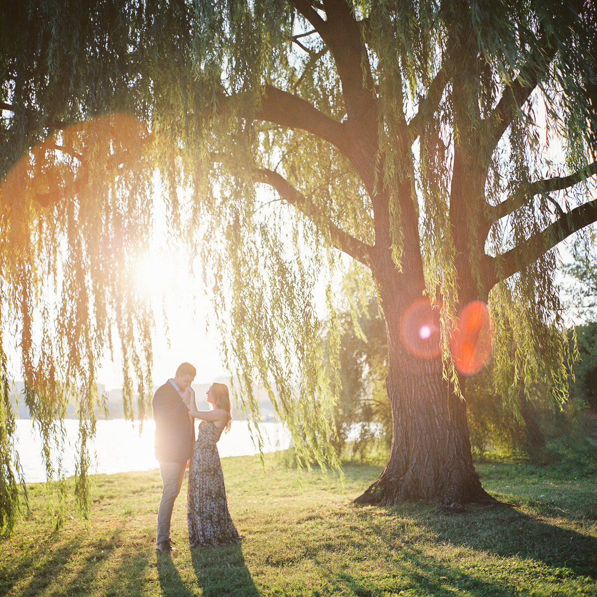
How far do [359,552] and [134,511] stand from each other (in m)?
4.06

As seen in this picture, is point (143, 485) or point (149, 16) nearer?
point (149, 16)

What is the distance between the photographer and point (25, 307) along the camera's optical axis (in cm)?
346

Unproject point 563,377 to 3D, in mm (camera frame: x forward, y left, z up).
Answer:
(4867, -2786, -834)

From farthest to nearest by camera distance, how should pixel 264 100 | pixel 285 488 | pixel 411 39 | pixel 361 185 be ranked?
pixel 285 488 → pixel 361 185 → pixel 264 100 → pixel 411 39

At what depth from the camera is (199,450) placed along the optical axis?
4488 millimetres

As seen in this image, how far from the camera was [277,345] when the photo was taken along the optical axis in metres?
3.97

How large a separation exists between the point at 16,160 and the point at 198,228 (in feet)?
4.56

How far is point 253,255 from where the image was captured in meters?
4.07

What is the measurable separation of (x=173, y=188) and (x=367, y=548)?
11.2 ft

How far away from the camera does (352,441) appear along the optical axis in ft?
40.7

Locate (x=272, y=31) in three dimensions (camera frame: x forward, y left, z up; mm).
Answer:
(3596, 199, 2073)

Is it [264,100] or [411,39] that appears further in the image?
[264,100]

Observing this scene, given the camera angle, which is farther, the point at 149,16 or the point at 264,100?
the point at 264,100

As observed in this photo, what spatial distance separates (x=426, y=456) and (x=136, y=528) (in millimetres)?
3373

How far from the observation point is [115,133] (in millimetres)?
3621

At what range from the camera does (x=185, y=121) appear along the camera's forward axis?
359cm

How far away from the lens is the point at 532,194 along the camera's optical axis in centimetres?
380

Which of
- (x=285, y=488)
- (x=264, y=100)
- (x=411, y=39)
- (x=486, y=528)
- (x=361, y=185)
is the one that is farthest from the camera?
(x=285, y=488)

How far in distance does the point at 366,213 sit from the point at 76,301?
4.26 m

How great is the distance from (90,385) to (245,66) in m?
2.78

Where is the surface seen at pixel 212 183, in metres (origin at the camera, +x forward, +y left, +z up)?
(4.43, 0.82, 1.10)

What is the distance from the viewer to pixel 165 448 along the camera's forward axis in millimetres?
4293
